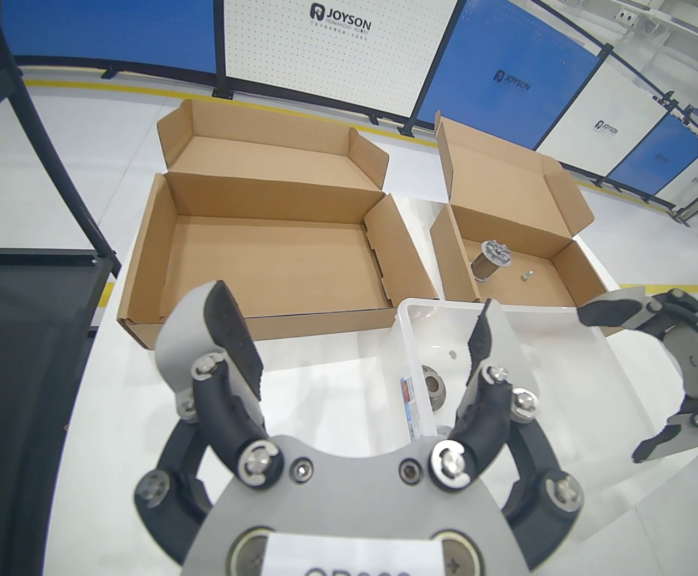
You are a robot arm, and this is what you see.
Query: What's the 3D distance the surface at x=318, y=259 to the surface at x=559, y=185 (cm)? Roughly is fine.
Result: 59
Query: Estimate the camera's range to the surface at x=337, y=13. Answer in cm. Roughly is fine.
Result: 140
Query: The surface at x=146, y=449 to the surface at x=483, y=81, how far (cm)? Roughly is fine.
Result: 252
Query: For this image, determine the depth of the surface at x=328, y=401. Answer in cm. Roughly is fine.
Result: 29
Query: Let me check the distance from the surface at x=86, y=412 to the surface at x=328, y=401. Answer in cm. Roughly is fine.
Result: 23
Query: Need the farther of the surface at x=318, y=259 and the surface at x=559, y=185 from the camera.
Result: surface at x=559, y=185
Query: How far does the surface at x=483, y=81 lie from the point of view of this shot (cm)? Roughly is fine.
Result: 176
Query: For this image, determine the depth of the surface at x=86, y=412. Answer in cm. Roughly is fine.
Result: 23
